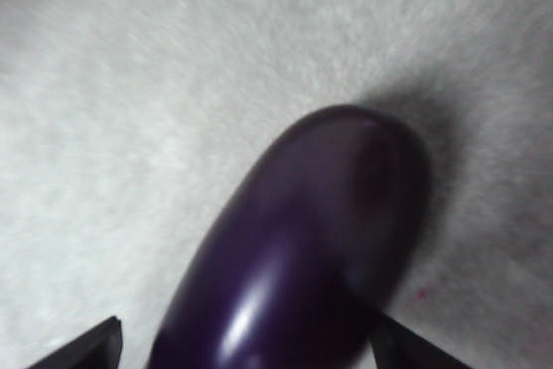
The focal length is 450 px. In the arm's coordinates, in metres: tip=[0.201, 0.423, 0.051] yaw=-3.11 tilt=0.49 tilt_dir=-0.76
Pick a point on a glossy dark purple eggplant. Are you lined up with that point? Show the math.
Glossy dark purple eggplant: at (287, 302)
Spot straight below the gripper: (249, 329)
Error right in the picture ≈ 0.016 m
Error up in the picture ≈ 0.012 m
Picture right, in the arm's axes = (cos(yaw), sin(yaw)) = (cos(-3.11), sin(-3.11)) = (-1.000, -0.032)
Picture up, in the arm's axes = (-sin(yaw), cos(yaw)) = (0.032, -1.000)
Move = error right × picture right + error up × picture up = 0.016 × (-1.000, -0.032) + 0.012 × (0.032, -1.000) = (-0.016, -0.013) m
New position = tip + move = (0.201, 0.423) + (-0.016, -0.013) = (0.185, 0.410) m
Length of the move = √((-0.016)² + (-0.013)²) = 0.021 m
Lined up (within 0.02 m)? 0.021 ≥ 0.02, so no
